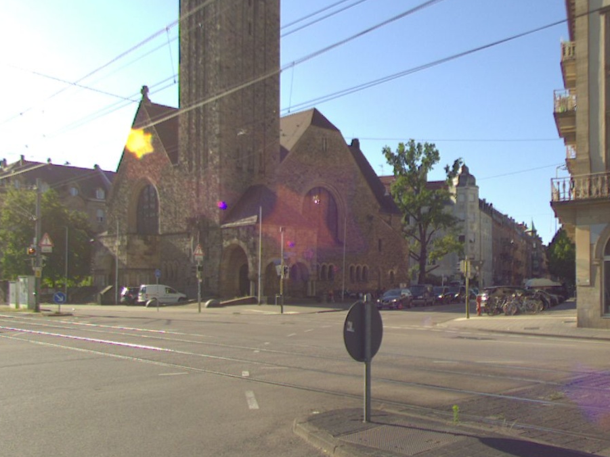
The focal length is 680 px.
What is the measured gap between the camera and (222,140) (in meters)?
62.9

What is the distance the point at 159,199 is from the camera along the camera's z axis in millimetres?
69867

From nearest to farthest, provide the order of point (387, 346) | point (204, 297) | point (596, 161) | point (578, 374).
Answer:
point (578, 374)
point (387, 346)
point (596, 161)
point (204, 297)

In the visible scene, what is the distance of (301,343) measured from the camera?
736 inches

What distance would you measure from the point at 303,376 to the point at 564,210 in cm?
1724

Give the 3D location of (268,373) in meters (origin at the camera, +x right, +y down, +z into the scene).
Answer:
(-0.64, 2.48, 11.82)

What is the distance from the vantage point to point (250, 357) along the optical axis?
14459mm

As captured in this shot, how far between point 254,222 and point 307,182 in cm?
1507

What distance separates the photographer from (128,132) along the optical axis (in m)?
74.9

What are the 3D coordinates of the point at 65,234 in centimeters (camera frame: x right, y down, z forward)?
(-2658, 73, 7789)

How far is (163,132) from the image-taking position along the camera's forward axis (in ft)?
235

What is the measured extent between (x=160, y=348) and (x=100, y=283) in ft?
186

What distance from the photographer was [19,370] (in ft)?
41.8

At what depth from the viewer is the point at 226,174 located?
2477 inches

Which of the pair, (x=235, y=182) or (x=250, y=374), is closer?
(x=250, y=374)

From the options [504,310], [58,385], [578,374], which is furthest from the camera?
[504,310]

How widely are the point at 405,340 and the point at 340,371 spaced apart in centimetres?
940

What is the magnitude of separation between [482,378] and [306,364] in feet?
12.2

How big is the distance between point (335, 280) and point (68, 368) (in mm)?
61073

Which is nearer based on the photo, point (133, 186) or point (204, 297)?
point (204, 297)

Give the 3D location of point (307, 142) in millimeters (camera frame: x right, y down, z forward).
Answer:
(381, -8699, 71983)

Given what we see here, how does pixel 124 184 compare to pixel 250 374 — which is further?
pixel 124 184

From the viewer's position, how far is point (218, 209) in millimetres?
62055
